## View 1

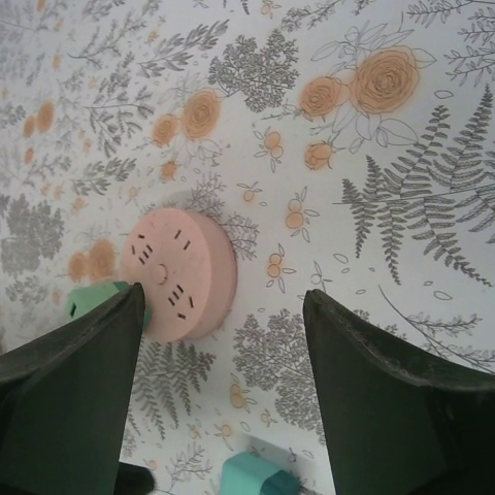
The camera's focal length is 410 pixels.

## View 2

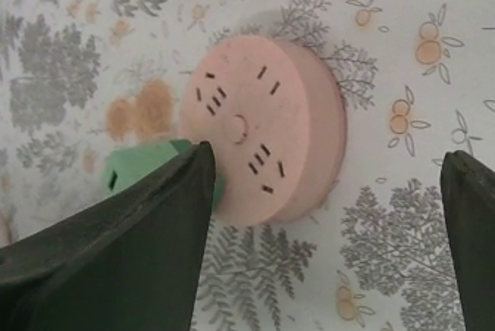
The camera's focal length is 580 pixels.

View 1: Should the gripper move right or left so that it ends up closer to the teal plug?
Left.

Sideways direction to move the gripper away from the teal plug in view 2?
Right.

